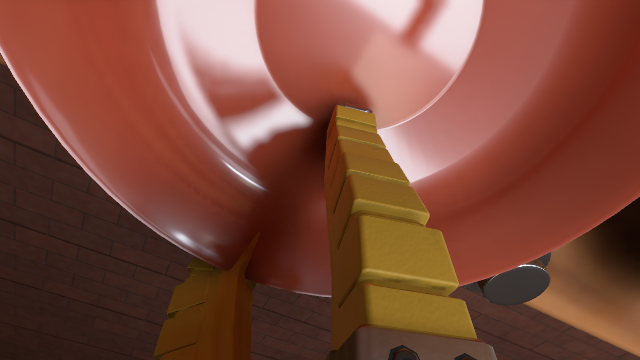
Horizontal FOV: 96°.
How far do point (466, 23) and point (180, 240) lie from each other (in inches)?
5.15

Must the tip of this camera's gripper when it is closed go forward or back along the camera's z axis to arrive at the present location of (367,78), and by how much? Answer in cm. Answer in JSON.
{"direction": "back", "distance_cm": 2.2}

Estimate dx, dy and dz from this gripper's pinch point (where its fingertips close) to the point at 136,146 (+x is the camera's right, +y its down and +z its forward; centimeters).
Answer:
(-6.5, -1.6, -4.5)

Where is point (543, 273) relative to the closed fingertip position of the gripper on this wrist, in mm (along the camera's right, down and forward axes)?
(118, 46, 17)

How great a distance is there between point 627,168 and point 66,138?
17.0 centimetres

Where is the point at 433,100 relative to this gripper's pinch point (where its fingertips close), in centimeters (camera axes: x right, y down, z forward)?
(4.5, -3.9, -1.7)

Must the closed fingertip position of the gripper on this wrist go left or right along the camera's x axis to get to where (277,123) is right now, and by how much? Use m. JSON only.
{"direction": "left", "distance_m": 0.022}

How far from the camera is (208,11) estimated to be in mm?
102

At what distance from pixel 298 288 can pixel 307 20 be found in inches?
4.01

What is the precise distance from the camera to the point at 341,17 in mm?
108

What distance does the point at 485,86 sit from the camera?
117mm

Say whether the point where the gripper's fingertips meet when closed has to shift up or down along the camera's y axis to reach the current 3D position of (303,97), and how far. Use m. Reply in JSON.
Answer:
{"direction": "up", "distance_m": 0.040}

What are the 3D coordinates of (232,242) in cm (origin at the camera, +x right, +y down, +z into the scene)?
(-3.4, 2.4, 11.1)

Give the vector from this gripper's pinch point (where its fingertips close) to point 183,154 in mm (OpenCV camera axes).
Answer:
(-56, -14, -31)

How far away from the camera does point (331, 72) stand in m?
0.118

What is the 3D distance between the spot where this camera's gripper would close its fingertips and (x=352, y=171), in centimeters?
7.1

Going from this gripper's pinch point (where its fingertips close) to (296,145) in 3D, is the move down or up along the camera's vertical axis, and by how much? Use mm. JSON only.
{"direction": "up", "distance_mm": 20}

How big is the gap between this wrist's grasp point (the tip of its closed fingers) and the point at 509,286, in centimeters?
12.0

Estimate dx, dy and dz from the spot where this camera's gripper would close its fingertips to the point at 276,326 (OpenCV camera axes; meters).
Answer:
(-0.290, 0.958, 1.762)

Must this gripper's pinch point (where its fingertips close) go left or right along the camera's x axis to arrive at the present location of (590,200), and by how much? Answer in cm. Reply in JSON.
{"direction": "right", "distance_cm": 8.9}
